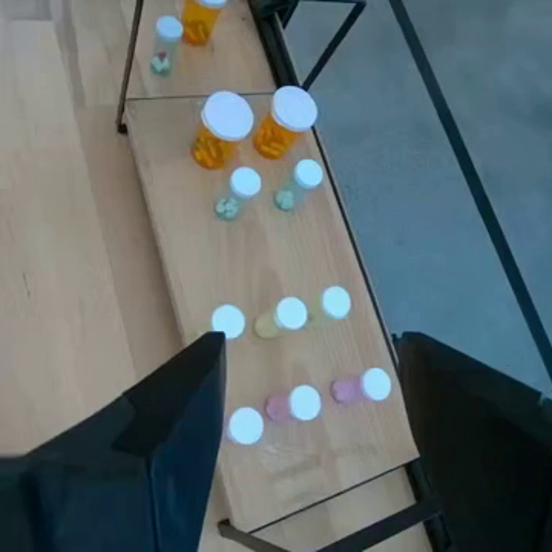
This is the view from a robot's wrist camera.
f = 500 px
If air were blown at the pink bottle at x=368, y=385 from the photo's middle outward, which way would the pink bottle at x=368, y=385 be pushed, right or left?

right

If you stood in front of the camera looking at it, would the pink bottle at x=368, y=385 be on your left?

yes

